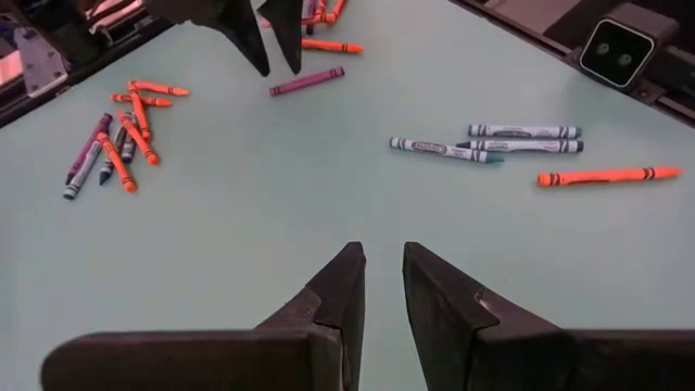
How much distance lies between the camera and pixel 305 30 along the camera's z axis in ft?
1.378

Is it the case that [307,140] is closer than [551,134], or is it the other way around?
[551,134]

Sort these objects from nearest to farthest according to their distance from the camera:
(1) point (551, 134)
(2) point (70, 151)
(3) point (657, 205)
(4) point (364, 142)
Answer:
(3) point (657, 205)
(1) point (551, 134)
(4) point (364, 142)
(2) point (70, 151)

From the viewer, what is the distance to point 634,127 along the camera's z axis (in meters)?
0.274

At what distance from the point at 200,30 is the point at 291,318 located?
0.534 metres

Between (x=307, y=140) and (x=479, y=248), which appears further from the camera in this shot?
(x=307, y=140)

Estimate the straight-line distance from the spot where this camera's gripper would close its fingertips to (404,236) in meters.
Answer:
0.163

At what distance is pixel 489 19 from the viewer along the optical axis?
0.373 meters

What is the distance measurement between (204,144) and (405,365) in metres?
0.287

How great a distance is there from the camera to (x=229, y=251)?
29.4 cm

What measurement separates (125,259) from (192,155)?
0.383 feet

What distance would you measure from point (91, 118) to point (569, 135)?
1.695 ft

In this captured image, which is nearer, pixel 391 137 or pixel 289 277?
pixel 289 277

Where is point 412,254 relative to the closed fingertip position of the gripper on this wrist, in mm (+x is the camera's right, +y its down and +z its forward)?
(7, -3, -11)

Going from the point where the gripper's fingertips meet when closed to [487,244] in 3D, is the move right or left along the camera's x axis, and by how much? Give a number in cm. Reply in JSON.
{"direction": "right", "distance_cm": 8.8}

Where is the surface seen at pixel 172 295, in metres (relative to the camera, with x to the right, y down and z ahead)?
(-0.145, 0.079, 0.283)

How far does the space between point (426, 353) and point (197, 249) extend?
10.43 inches

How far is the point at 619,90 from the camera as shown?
29.1cm

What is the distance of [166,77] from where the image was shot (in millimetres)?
444

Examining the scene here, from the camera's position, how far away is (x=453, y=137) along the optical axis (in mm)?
306

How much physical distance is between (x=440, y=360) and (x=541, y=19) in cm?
39.3

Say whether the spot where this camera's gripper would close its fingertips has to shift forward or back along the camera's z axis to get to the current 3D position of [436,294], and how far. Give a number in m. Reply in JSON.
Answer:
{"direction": "back", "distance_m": 0.035}

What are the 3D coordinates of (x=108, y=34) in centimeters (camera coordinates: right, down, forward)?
(-31.5, -21.4, 45.2)

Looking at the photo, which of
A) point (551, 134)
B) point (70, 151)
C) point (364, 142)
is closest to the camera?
point (551, 134)

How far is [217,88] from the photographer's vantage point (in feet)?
1.357

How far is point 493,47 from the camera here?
1.149 feet

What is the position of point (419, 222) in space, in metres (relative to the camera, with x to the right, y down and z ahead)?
(0.053, 0.018, 0.273)
